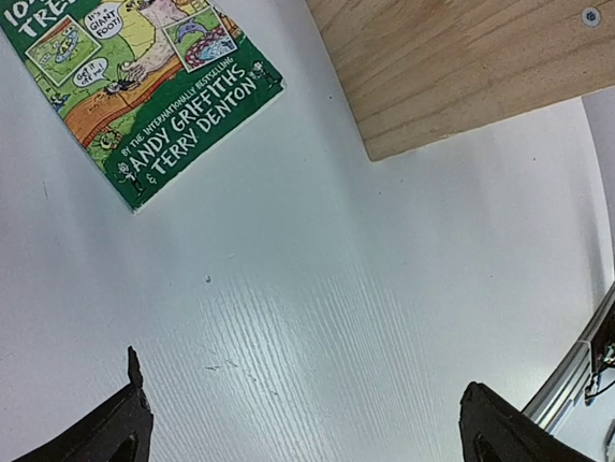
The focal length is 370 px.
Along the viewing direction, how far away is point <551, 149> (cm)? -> Approx. 47 cm
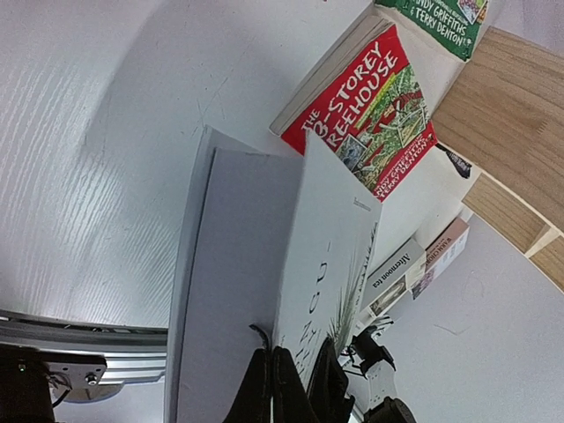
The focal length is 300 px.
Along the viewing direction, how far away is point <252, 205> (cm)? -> Approx. 11 cm
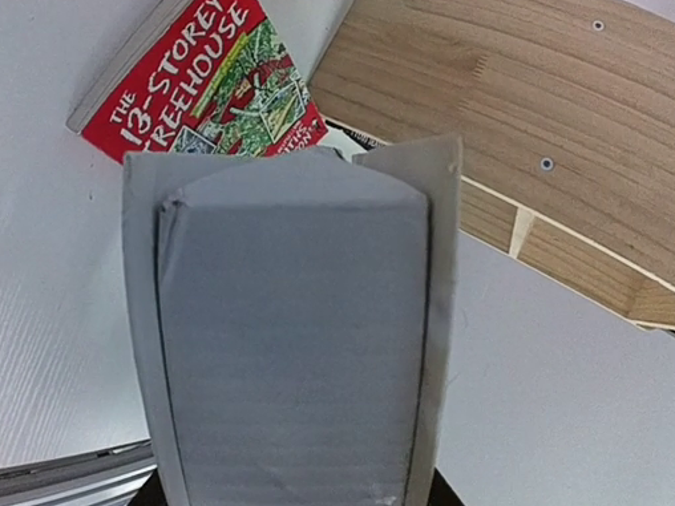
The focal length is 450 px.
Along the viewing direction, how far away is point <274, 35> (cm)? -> Approx. 27 cm
